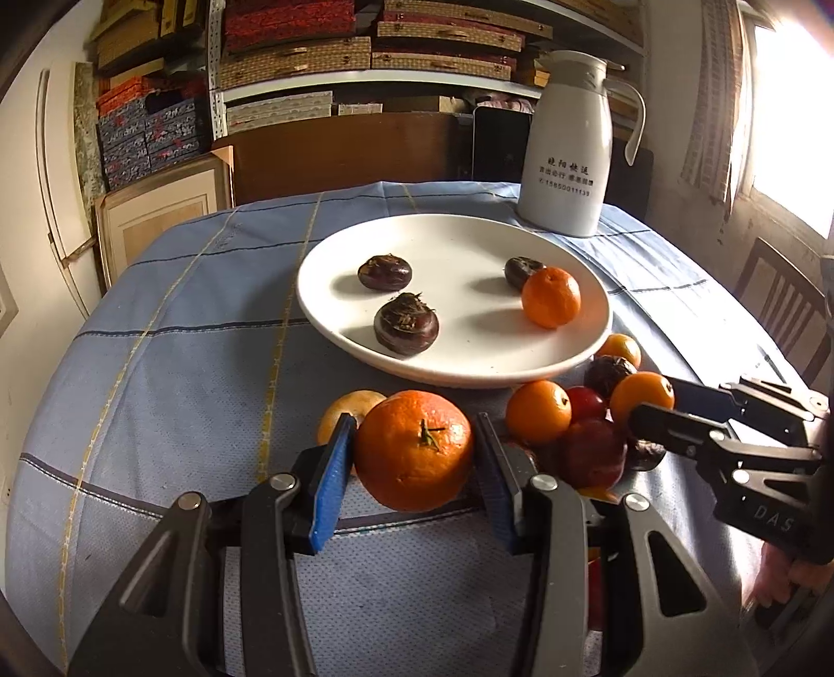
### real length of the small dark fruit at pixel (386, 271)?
1.8 inches

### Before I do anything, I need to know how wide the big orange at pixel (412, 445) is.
1.6 inches

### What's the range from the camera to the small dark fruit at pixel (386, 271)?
10.2 inches

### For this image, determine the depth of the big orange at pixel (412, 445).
3.8 inches

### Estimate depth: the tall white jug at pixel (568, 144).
13.7 inches

